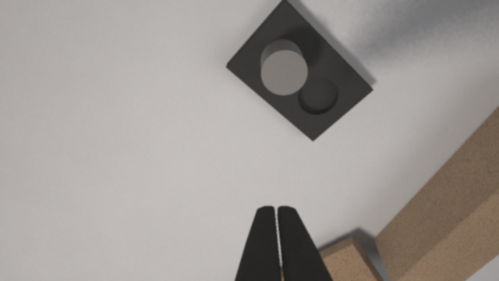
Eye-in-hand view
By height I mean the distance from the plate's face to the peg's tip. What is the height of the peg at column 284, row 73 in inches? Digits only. 0.9
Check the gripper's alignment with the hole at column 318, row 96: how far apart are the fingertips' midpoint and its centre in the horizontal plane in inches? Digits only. 1.2
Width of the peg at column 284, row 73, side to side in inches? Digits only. 0.9
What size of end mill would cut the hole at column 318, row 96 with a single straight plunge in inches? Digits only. 1.0
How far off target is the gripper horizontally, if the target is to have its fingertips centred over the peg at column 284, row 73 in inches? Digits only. 1.2
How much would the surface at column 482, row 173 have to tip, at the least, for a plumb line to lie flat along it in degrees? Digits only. 0
